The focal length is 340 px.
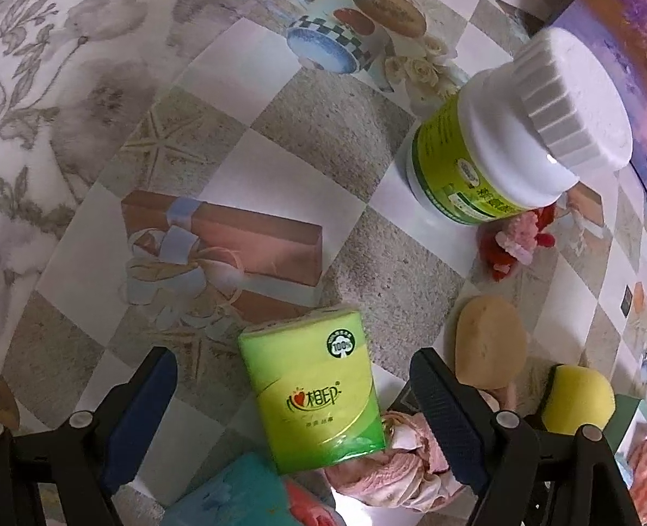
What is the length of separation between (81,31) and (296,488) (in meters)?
0.274

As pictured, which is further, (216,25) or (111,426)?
(216,25)

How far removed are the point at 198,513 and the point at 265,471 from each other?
3.4 centimetres

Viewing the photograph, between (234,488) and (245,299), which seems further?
(245,299)

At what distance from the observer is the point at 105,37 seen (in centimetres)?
12.9

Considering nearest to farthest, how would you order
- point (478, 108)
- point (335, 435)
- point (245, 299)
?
1. point (478, 108)
2. point (335, 435)
3. point (245, 299)

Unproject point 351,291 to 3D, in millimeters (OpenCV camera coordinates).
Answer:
(13, 13, 149)

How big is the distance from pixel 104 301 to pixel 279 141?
109 millimetres

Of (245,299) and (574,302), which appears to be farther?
(574,302)

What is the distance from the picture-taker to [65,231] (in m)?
0.121

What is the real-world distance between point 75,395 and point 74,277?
2.24 inches

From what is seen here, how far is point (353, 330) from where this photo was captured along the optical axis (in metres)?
0.120

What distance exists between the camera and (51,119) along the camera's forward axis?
0.396 feet

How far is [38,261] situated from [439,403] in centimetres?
17.9

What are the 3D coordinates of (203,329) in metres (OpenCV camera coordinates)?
(-0.051, 0.029, 0.133)

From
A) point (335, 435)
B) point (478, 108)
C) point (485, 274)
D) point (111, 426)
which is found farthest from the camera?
point (485, 274)

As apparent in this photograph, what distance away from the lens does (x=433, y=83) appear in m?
0.170

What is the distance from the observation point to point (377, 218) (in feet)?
0.507

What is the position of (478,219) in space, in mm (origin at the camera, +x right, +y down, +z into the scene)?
(69, -19, 137)

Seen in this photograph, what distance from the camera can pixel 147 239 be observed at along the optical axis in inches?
5.13

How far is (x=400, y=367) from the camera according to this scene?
152 mm

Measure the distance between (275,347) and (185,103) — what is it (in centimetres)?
12.0

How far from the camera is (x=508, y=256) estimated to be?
152mm
